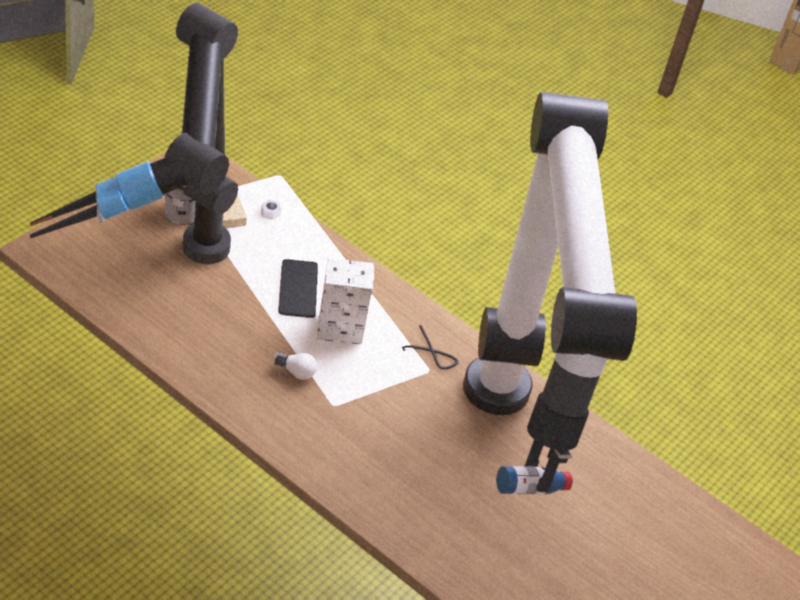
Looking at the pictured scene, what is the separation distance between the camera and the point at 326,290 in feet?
9.148

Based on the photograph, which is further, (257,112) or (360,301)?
(257,112)

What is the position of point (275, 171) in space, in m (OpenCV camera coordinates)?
(-0.360, -0.372, 4.308)

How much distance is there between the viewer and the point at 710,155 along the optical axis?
465.8 cm

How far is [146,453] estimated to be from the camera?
3534 millimetres

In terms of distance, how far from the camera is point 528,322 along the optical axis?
105.59 inches

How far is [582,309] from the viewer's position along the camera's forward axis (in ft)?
7.155

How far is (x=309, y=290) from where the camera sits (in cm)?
296.3

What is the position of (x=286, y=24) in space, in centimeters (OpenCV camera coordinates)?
(-36.7, -89.1, 481.8)

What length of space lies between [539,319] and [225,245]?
67.1cm

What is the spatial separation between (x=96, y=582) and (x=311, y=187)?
1444 millimetres

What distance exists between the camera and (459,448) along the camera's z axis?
274.7 centimetres

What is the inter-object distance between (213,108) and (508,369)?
2.399 ft

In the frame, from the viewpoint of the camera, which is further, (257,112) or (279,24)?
(279,24)

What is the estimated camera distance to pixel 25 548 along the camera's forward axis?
3303 mm

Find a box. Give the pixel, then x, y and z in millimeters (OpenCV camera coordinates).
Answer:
[345, 301], at (-103, 3, 2808)

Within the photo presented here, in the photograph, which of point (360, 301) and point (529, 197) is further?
point (360, 301)

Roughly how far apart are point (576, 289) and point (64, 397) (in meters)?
1.784
